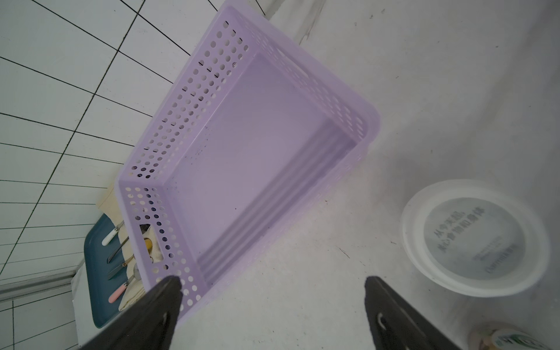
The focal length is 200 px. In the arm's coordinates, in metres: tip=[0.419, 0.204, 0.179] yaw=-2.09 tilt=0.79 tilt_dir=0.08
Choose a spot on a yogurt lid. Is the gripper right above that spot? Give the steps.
Yogurt lid: at (475, 237)
Where the gripper would land: (340, 242)
Error right in the picture ≈ 0.101 m
Error up in the picture ≈ 0.019 m
Picture right, in the arm's axes = (cos(yaw), sin(yaw)) = (cos(-2.09), sin(-2.09)) = (-0.496, -0.868)
Picture up, in the arm's axes = (-sin(yaw), cos(yaw)) = (0.868, -0.496)
Move = error right × picture right + error up × picture up = 0.101 × (-0.496, -0.868) + 0.019 × (0.868, -0.496) = (-0.034, -0.097) m
New position = tip + move = (0.419, 0.204) + (-0.034, -0.097) = (0.385, 0.107) m
Distance to move = √((-0.034)² + (-0.097)²) = 0.103 m
Lined up (within 0.02 m)? 0.103 ≥ 0.02, so no
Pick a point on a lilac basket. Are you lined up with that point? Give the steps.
Lilac basket: at (259, 129)
Where the gripper would land: (340, 242)
Error right in the picture ≈ -0.114 m
Error up in the picture ≈ 0.150 m
Picture right, in the arm's axes = (cos(yaw), sin(yaw)) = (cos(-2.09), sin(-2.09)) = (-0.496, -0.868)
Picture up, in the arm's axes = (-sin(yaw), cos(yaw)) = (0.868, -0.496)
Move = error right × picture right + error up × picture up = -0.114 × (-0.496, -0.868) + 0.150 × (0.868, -0.496) = (0.187, 0.025) m
New position = tip + move = (0.419, 0.204) + (0.187, 0.025) = (0.606, 0.229) m
Distance to move = √(0.187² + 0.025²) = 0.189 m
Lined up (within 0.02 m)? 0.189 ≥ 0.02, so no
